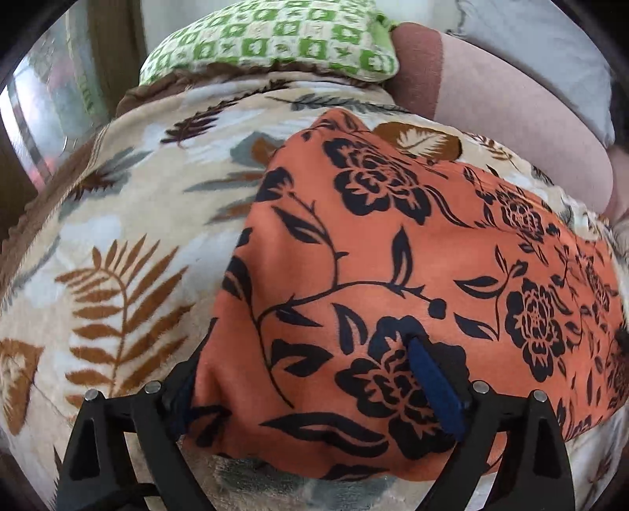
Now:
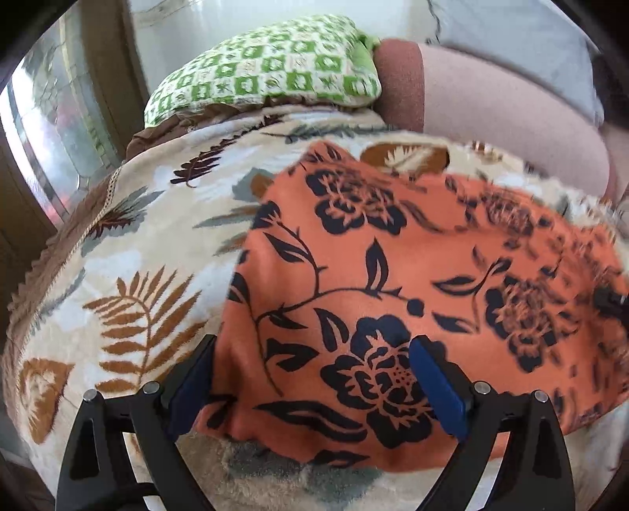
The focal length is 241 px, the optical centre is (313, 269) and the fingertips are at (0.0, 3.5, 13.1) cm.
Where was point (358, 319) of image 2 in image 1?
[379, 318]
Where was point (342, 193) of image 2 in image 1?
[364, 167]
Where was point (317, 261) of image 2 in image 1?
[336, 245]
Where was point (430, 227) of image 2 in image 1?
[454, 219]
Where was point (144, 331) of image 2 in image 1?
[119, 312]
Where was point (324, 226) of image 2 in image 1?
[345, 203]
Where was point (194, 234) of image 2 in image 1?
[182, 200]
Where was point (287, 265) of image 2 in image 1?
[300, 247]
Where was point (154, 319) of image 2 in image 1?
[131, 298]
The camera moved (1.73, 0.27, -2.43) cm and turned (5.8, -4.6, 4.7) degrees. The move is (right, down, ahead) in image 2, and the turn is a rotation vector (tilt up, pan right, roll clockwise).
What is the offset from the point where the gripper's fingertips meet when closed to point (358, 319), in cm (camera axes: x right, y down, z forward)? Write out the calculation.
Same point in image 1: (379, 318)
Lens distortion: small
Corrected for the turn = (379, 318) rotated by (-5.8, 4.6, -4.7) degrees = (407, 339)
Disparity in x = 407 - 358 = 49 px
Pixels from centre = 407 - 313 = 94 px
Depth = (focal length * move right - pixels from centre * move ahead) / disparity = (241 * 1.73 - 94 * (-2.43)) / 49 = (416.93 - (-228.42)) / 49 = 645.35 / 49 = 13.2 cm
Right of the camera = (x - centre x) * depth / focal length = (358 - 313) * 13.2 / 241 = 2.5 cm
Down from the camera = (y - centre y) * depth / focal length = (319 - 269) * 13.2 / 241 = 2.7 cm
Offset = (right, down, depth) - fingertips = (2.5, 2.7, 13.2) - (0.0, 3.5, 13.1) = (2.5, -0.8, 0.1) cm
Would closing now pinch that exact spot? maybe
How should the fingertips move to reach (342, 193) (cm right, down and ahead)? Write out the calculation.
Same point in image 1: (364, 167)
Lens distortion: small
Corrected for the turn = (364, 167) rotated by (-5.8, 4.6, -4.7) degrees = (375, 189)
Disparity in x = 375 - 342 = 33 px
Pixels from centre = 375 - 313 = 62 px
Depth = (focal length * move right - pixels from centre * move ahead) / disparity = (241 * 1.73 - 62 * (-2.43)) / 33 = (416.93 - (-150.66)) / 33 = 567.59 / 33 = 17.2 cm
Right of the camera ~ 2.2 cm
Down from the camera ~ -5.6 cm
Offset = (right, down, depth) - fingertips = (2.2, -5.6, 17.2) - (0.0, 3.5, 13.1) = (2.2, -9.1, 4.1) cm
Would closing now pinch that exact spot? no
